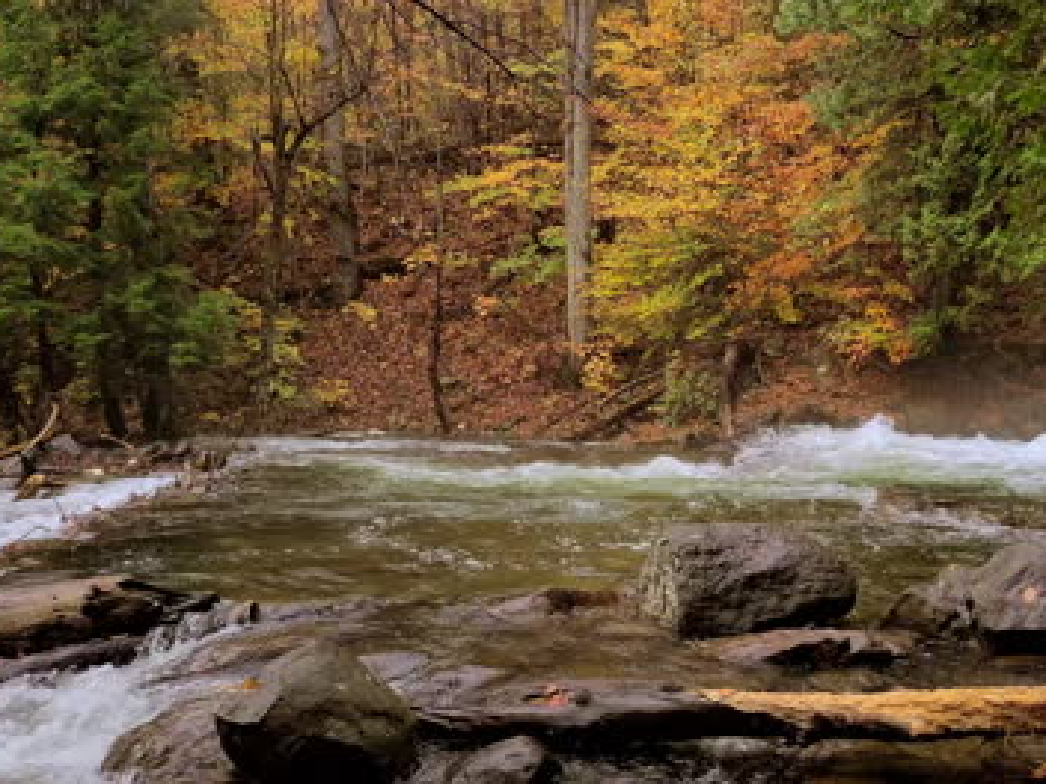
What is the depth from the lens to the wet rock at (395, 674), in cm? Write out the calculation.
Opposite edges: (358, 659), (430, 659)
Actual size across the view ≈ 37.4 cm
Size in pixels = 430 − 358 = 72 px
Focal length ≈ 950 px
Distance = focal length × actual size ÷ size in pixels = 950 × 37.4 ÷ 72 = 493.5 cm
